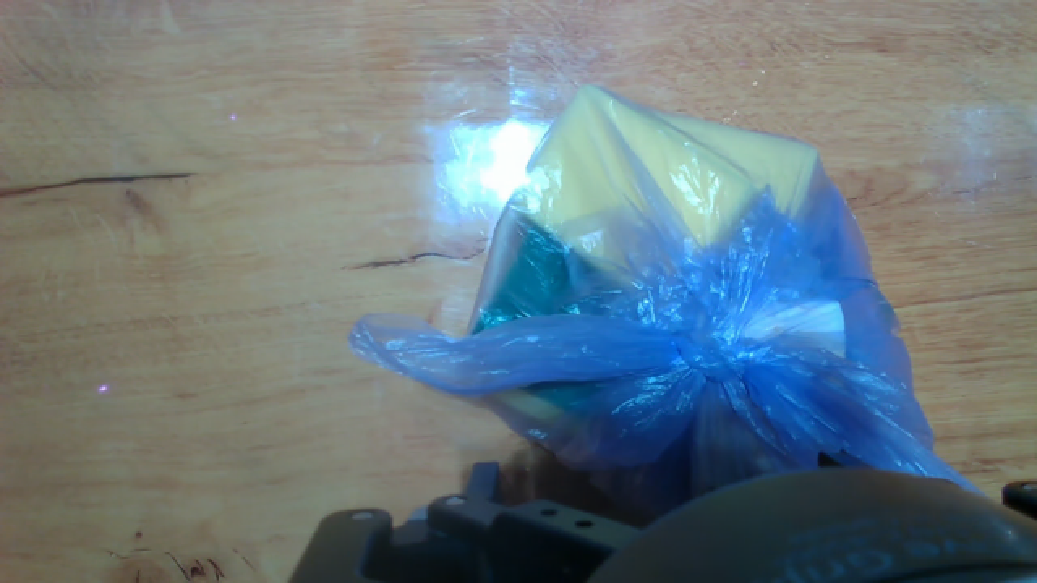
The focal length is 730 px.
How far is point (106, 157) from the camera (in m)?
0.43
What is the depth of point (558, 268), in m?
0.35
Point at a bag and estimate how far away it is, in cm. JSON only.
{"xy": [682, 348], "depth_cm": 31.6}
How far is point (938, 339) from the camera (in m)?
0.43
